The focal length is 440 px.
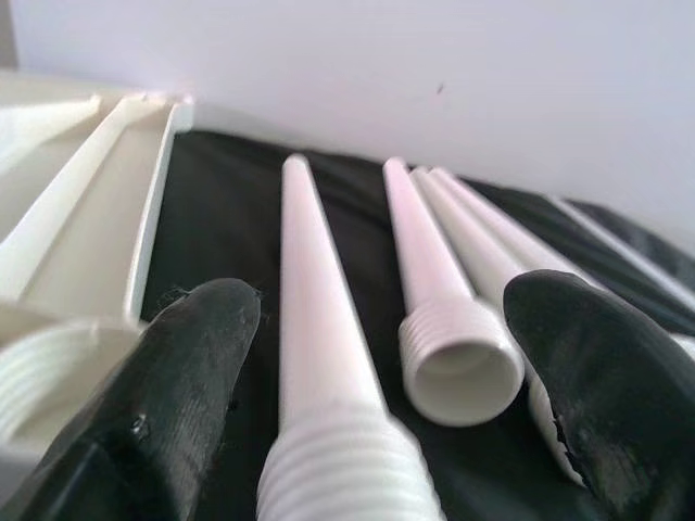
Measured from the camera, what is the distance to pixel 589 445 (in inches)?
2.82

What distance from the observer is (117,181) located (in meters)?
0.400

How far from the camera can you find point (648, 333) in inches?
2.69

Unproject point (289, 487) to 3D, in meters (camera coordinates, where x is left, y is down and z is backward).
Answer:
(0.017, 0.070, -0.130)

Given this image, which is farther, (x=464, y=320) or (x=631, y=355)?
(x=464, y=320)

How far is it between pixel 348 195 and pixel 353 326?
0.292 meters

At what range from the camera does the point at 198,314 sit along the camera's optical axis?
79 mm

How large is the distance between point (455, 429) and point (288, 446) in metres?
0.100

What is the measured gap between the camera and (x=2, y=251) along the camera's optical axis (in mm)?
232

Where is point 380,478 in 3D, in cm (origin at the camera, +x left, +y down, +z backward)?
(-1.0, 6.9, -13.3)

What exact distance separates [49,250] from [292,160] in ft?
0.929

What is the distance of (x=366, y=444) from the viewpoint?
0.144 m

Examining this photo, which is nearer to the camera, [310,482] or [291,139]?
[310,482]

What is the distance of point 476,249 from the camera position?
32.6cm

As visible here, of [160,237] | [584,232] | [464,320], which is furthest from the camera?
[584,232]

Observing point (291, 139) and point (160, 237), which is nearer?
point (160, 237)

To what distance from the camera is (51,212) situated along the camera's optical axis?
295mm

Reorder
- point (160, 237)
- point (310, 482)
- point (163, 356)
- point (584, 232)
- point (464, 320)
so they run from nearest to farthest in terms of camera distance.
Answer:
1. point (163, 356)
2. point (310, 482)
3. point (464, 320)
4. point (160, 237)
5. point (584, 232)

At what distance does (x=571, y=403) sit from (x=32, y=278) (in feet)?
0.903

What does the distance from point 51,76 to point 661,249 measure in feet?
2.826

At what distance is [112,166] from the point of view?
0.436 m

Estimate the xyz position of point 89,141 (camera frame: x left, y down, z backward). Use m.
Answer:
(0.274, -0.118, -0.463)

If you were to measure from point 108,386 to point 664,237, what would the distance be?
0.815 metres
